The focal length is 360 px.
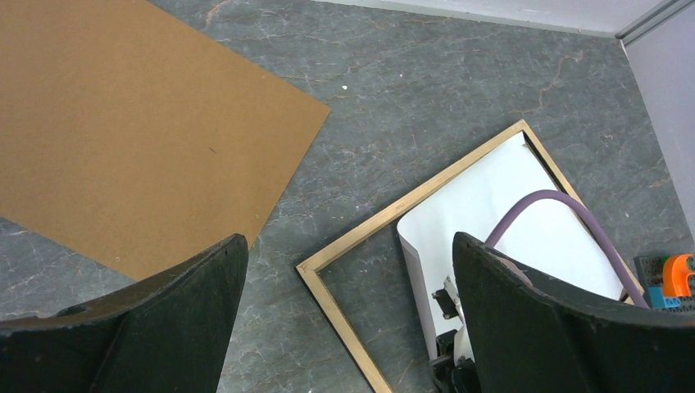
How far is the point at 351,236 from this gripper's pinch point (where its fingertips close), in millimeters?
292

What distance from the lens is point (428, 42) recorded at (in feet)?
1.91

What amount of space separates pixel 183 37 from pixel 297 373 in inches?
17.54

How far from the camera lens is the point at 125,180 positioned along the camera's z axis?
39.7 centimetres

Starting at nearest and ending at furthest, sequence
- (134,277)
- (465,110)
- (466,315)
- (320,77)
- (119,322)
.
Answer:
(119,322) → (466,315) → (134,277) → (320,77) → (465,110)

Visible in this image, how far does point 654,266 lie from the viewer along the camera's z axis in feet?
1.92

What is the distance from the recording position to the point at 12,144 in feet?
1.23

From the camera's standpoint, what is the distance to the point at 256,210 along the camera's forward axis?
16.96 inches

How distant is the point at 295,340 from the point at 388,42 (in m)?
0.45

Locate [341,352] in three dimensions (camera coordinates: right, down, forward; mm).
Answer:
(-14, 183, 418)

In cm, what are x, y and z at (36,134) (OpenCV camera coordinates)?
(-34.7, -6.9, 38.4)

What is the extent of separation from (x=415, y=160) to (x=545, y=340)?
17.71 inches

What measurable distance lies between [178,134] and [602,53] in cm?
80.3

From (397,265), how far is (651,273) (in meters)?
0.45

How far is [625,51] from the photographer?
2.426ft

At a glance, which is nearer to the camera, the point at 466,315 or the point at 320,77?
the point at 466,315

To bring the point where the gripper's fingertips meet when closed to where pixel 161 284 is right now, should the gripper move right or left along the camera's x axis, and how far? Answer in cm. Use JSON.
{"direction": "left", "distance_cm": 4.9}

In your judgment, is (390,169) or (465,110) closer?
(390,169)

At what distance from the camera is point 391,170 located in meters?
0.50

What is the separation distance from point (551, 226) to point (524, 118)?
0.19m

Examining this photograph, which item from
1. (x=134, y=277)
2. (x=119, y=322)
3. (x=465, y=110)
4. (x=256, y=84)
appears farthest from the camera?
(x=465, y=110)

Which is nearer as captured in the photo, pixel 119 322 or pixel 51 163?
pixel 119 322

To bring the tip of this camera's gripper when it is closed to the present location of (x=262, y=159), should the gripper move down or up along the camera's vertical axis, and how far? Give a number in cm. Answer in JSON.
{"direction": "up", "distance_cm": 6.7}

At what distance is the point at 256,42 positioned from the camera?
0.49 metres

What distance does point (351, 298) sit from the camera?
0.44m

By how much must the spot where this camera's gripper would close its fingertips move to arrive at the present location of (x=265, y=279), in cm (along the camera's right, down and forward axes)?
(-10.1, 7.8, 26.6)

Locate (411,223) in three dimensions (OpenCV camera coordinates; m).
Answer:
(0.081, 0.036, 0.488)
